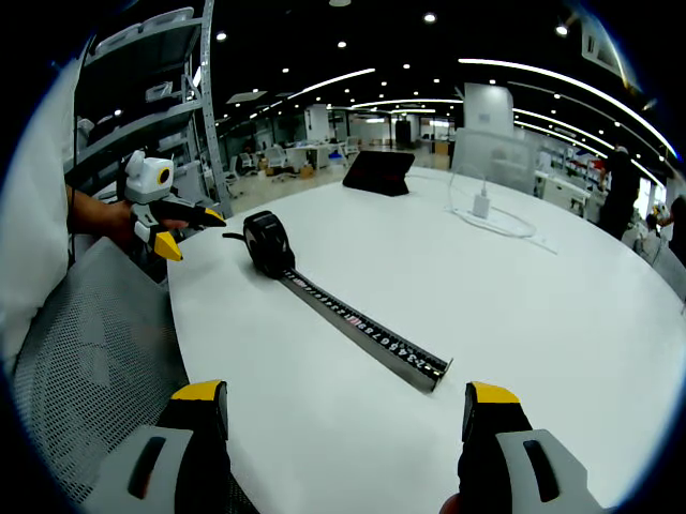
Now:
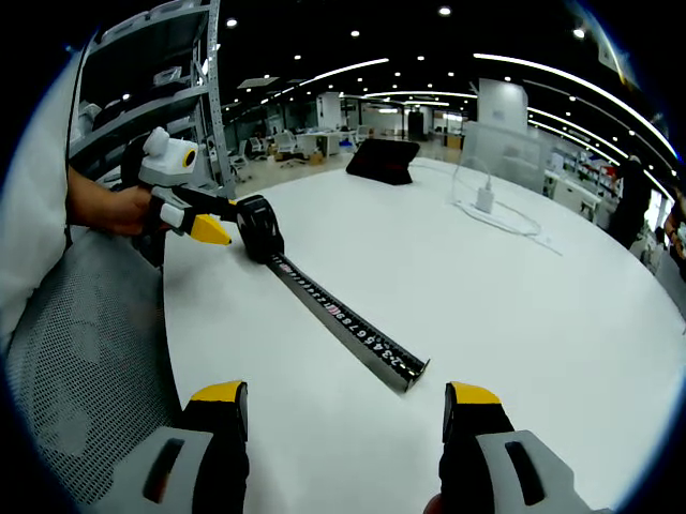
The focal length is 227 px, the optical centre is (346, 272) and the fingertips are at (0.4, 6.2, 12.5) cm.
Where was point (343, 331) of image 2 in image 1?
[366, 340]
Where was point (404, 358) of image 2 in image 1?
[428, 360]
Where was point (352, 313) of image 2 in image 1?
[373, 322]
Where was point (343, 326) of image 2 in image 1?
[366, 335]
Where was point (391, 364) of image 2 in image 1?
[417, 367]
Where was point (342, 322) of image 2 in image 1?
[365, 332]
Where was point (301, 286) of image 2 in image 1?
[318, 299]
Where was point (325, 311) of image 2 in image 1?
[345, 322]
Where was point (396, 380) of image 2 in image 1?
[422, 381]
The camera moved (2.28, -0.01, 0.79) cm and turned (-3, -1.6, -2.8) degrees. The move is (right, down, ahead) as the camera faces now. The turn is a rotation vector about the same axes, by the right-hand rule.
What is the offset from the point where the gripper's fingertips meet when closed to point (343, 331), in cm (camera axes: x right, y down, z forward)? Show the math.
Match in image 1: (366, 340)
Lens distortion: small
Corrected for the turn = (366, 340) rotated by (3, 1.6, 2.8) degrees = (369, 328)
Shift in x = 369 - 343 = 26 px
Pixels from centre = 369 - 346 = 23 px
Depth = (focal length · move right - pixels from centre · move ahead) / shift = (227 · 2.28 - 23 · 0.79) / 26 = (517.56 - 18.17) / 26 = 499.39 / 26 = 19.2 cm
Right of the camera = (x - centre x) · depth / focal length = (343 - 346) · 19.2 / 227 = -0.3 cm
Down from the camera = (y - centre y) · depth / focal length = (331 - 272) · 19.2 / 227 = 5.0 cm
From the fingertips = (right, down, depth) - fingertips = (-0.3, 5.0, 19.2) - (0.4, 6.2, 12.5) = (-0.7, -1.2, 6.7) cm
Is that point where the fingertips would close? no
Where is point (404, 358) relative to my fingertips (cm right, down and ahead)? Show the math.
Match in image 1: (428, 360)
Lens distortion: too large to triangulate
Estimated depth ≈ 16.1 cm
Right of the camera ≈ 4.5 cm
Down from the camera ≈ 6.6 cm
From the fingertips = (right, down, depth) - fingertips = (4.5, 6.6, 16.1) - (0.4, 6.2, 12.5) = (4.1, 0.4, 3.6) cm
Is that point where the fingertips would close? no
